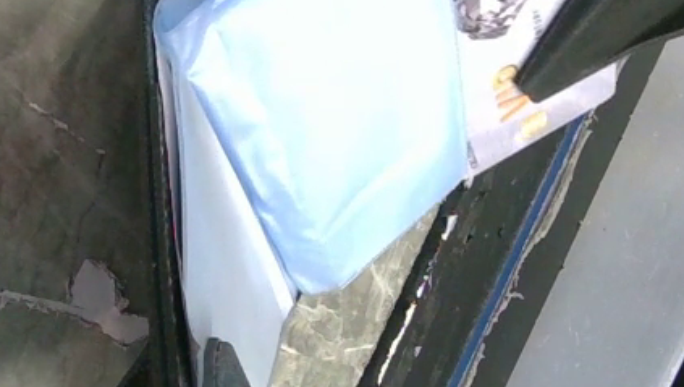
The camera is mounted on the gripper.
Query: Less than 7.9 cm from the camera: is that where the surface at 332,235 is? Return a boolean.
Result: false
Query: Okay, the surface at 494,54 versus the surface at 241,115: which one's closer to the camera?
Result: the surface at 241,115
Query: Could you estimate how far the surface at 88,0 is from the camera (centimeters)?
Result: 13.0 cm
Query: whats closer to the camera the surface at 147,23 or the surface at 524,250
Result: the surface at 147,23
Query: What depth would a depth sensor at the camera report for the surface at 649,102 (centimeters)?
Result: 38.3 cm
